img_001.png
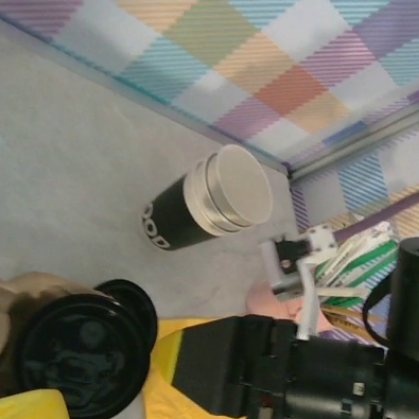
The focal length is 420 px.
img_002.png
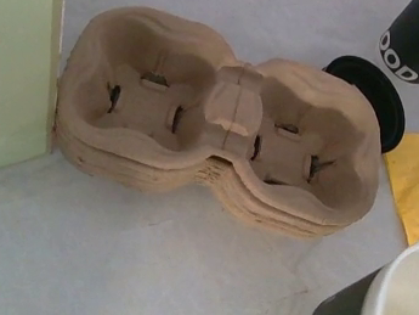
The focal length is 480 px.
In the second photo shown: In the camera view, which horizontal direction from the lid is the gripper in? Left.
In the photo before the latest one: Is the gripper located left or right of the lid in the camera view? Right.
